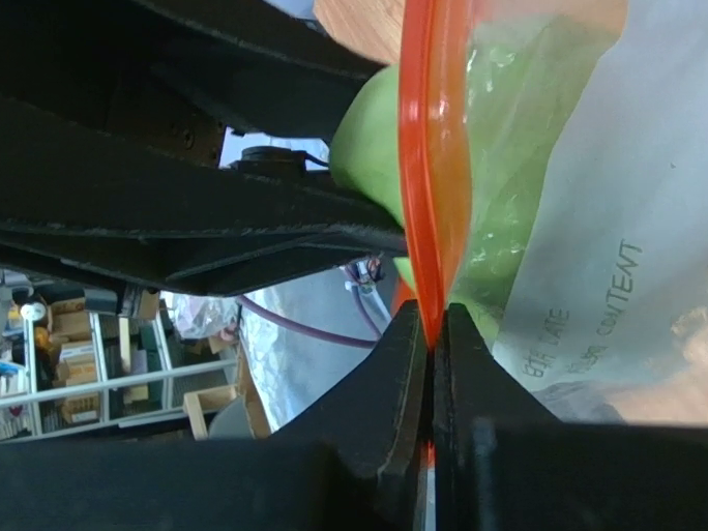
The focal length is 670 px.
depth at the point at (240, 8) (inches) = 5.7
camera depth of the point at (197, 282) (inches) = 7.2
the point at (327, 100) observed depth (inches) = 6.5
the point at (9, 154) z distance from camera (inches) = 4.5
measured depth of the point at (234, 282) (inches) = 7.4
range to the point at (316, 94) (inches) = 6.3
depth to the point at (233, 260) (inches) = 6.7
